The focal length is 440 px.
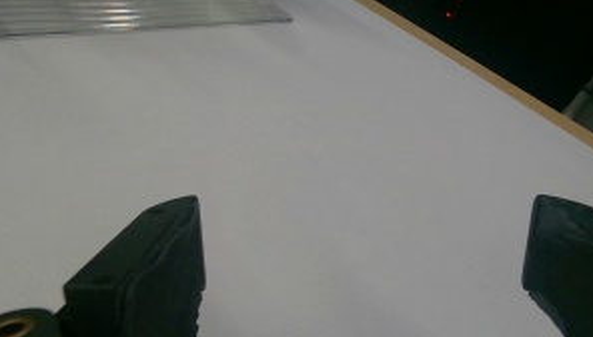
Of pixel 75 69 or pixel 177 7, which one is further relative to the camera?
pixel 177 7

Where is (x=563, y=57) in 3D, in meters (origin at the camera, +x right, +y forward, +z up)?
(0.914, 1.444, 0.381)

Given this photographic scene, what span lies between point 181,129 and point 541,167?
0.848ft

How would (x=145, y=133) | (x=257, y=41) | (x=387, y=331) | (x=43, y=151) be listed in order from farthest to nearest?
(x=257, y=41) → (x=145, y=133) → (x=43, y=151) → (x=387, y=331)

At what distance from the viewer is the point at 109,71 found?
266mm

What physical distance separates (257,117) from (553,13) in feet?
5.166

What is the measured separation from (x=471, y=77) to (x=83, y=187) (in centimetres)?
36.1

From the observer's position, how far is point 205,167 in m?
0.223

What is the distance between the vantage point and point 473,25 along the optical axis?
5.635 feet

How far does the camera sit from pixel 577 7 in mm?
1391

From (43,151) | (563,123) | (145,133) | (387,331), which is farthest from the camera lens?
(563,123)

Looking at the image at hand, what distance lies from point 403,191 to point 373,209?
3.0 centimetres

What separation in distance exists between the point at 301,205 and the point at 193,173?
0.055m

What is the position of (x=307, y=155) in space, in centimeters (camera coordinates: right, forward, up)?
(0.7, 25.3, 0.7)

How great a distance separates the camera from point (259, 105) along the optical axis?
0.280m

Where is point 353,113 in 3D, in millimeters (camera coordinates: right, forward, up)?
(40, 304, 38)

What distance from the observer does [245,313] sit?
0.165 m

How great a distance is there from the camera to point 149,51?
296 millimetres

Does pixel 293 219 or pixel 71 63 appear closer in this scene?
pixel 293 219

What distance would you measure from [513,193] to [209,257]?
205 millimetres

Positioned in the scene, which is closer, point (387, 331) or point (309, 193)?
point (387, 331)

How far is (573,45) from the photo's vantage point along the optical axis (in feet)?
4.641

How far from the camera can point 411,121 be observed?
317 mm
